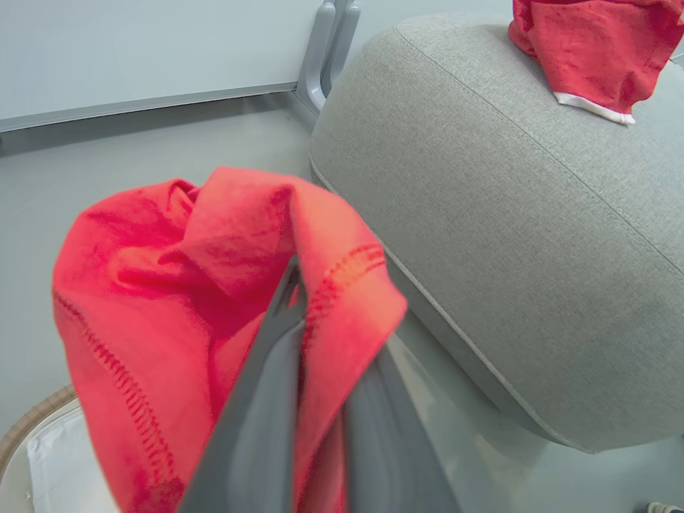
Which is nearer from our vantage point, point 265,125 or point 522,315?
point 522,315

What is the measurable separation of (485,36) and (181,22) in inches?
16.30

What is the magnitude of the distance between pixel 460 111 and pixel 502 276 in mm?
179

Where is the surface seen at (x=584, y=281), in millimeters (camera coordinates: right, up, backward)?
(226, -23, -340)

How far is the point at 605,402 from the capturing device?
14.46 inches

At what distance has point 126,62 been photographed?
1.506 ft

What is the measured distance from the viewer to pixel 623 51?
343 mm

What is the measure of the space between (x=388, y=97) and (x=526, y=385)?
1.211 ft

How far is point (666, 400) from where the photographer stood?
0.337 m

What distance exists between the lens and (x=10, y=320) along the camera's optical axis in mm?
358

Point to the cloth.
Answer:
[173,299]

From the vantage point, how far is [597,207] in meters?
0.331

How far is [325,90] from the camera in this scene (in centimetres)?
74.6

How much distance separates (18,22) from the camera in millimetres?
339

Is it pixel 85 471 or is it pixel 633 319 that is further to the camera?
pixel 633 319

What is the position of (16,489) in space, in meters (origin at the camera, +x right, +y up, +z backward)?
(-0.218, -0.159, -0.206)

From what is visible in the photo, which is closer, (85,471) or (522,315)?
(85,471)

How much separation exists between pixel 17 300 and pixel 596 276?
0.622 metres
